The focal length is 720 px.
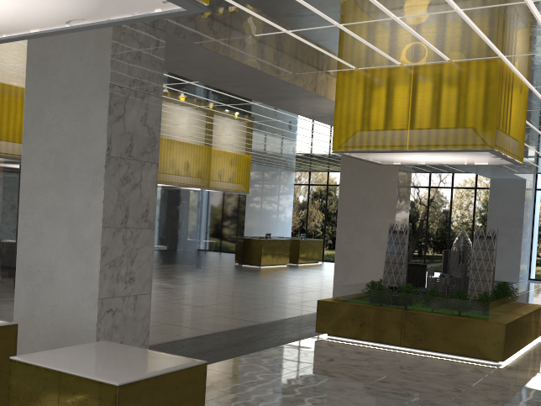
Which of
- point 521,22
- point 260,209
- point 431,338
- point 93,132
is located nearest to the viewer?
point 93,132

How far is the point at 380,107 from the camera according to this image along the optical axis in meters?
16.5

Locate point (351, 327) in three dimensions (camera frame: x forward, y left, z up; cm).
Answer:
(1692, -168, -274)

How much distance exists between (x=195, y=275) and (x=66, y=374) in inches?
1000

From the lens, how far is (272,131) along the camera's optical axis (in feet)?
93.2

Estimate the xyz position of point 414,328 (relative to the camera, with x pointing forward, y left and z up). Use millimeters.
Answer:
(16397, -2834, -2612)

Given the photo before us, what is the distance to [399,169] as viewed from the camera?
22.5m

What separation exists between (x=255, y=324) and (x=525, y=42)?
8240mm

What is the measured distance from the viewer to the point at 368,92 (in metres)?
16.6

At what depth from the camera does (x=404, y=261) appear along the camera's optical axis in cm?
1883

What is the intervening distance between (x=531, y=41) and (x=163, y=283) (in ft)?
51.4

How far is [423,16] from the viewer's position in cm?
1256

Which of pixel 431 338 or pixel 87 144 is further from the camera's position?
pixel 431 338

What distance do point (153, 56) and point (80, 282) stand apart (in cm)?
354

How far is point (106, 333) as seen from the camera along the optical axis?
9.95 m

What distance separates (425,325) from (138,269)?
303 inches

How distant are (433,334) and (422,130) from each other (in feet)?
13.7

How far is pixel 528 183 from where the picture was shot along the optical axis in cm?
4368

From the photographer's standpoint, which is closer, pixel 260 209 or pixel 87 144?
pixel 87 144

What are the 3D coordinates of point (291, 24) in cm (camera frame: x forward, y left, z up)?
(1289, -32, 300)

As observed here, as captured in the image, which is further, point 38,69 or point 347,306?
point 347,306

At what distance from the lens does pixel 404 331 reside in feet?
54.1

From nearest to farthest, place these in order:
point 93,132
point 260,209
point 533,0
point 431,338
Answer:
point 93,132 → point 533,0 → point 431,338 → point 260,209
